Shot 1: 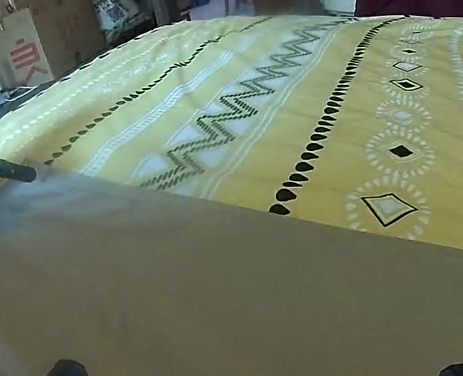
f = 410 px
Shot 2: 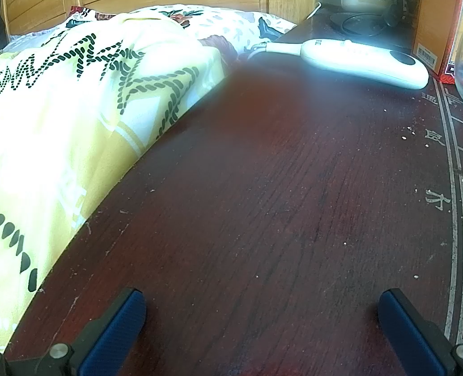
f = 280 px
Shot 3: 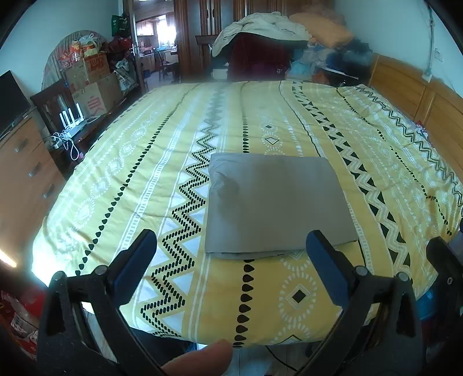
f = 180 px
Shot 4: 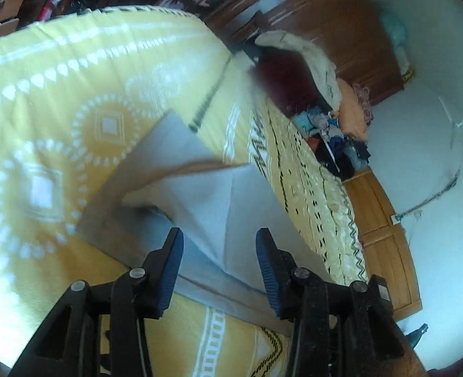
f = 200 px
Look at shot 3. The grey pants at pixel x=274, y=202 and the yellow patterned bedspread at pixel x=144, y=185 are 0.337 metres apart.
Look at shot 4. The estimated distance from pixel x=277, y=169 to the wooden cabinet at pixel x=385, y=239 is 1.422 metres.
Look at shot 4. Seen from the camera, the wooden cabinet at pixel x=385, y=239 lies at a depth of 1.292 metres.
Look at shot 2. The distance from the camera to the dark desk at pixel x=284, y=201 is 0.104 metres.
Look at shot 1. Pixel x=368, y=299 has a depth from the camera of 0.214 metres.
